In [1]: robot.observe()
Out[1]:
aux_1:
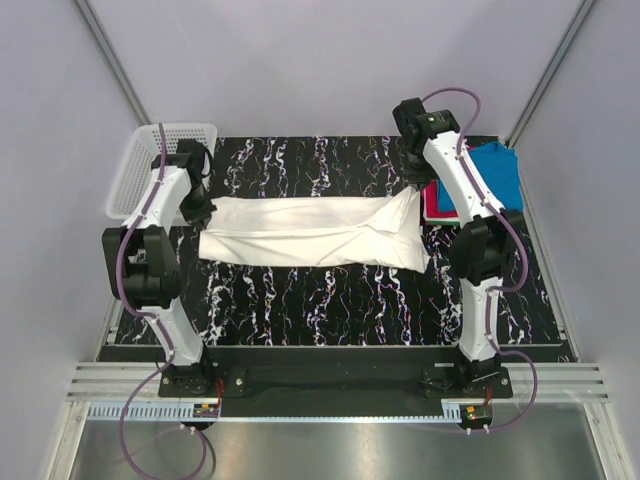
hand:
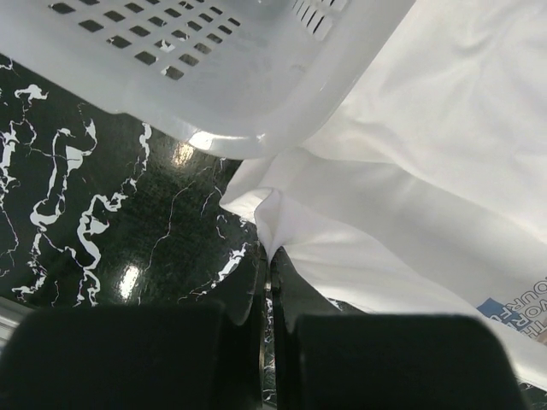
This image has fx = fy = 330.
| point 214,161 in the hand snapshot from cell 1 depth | 9 inches |
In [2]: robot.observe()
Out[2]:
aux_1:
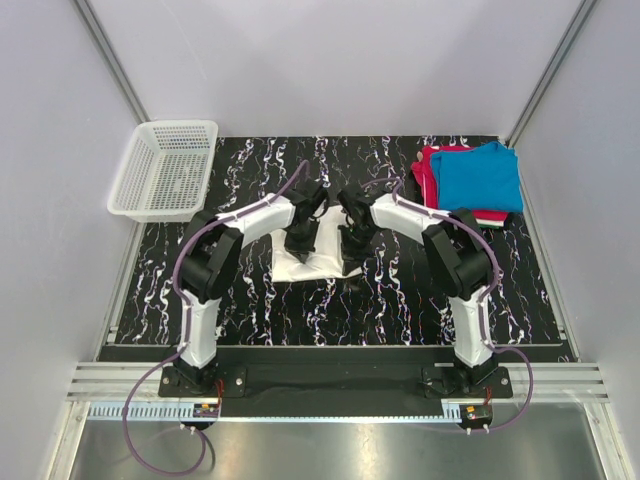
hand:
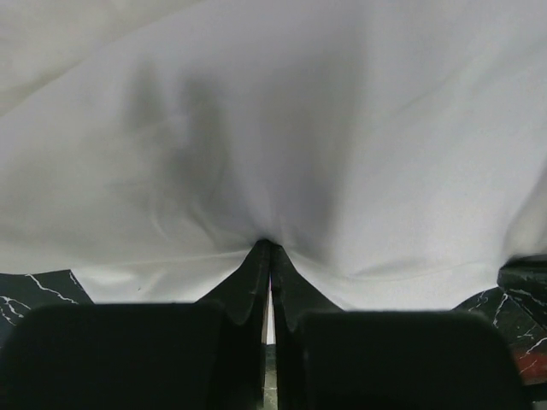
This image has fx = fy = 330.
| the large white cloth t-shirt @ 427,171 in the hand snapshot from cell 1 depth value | 9 inches |
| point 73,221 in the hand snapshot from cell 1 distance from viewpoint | 11 inches |
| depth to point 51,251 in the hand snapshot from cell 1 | 12 inches |
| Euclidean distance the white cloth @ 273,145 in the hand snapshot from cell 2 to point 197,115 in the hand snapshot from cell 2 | 1 inch |
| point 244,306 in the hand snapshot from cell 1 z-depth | 3 inches |
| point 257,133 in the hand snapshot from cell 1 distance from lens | 4 inches |
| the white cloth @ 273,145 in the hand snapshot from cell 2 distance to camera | 5 inches |
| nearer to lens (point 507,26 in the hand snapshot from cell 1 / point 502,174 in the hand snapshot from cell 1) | point 507,26 in the hand snapshot from cell 1 |
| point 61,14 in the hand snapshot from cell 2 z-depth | 4 inches |
